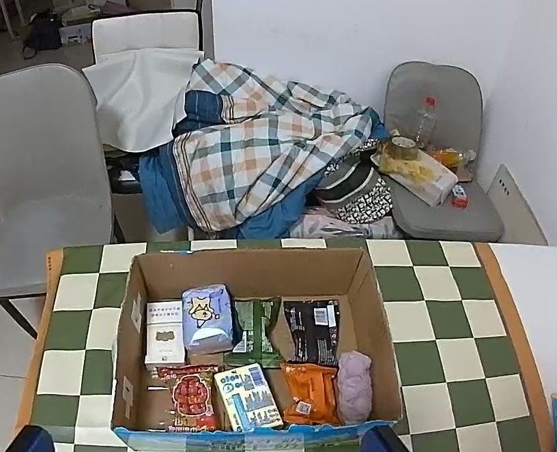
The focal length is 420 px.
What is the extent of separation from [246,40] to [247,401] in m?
1.13

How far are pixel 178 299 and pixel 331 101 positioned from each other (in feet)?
3.13

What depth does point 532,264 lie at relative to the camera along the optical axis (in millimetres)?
786

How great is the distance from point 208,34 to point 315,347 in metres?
1.16

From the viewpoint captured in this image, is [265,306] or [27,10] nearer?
[265,306]

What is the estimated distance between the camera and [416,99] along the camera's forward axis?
134.4 centimetres

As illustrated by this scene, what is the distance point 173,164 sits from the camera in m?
1.23

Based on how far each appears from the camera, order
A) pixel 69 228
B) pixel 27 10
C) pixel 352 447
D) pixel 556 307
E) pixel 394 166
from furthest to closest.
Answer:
1. pixel 27 10
2. pixel 394 166
3. pixel 69 228
4. pixel 556 307
5. pixel 352 447

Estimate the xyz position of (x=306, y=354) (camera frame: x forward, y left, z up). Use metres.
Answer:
(0.562, -0.041, -0.178)

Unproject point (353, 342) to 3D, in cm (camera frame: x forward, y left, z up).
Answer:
(61.0, -11.7, -17.2)

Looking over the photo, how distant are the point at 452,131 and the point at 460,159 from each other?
0.344ft

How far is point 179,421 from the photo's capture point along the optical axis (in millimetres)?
470

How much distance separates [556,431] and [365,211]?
0.89 m

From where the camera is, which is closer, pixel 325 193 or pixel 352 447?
pixel 352 447

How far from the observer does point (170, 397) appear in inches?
20.63

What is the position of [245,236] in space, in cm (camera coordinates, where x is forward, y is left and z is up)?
(129.4, 10.2, -3.4)

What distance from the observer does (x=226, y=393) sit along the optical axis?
0.50 meters

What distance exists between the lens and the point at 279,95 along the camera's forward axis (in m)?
1.34

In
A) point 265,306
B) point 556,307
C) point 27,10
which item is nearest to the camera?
point 265,306

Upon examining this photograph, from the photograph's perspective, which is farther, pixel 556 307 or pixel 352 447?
pixel 556 307

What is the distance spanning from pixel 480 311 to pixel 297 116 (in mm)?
836

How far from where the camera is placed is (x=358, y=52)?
1298 millimetres

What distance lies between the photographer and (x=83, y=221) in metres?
1.14
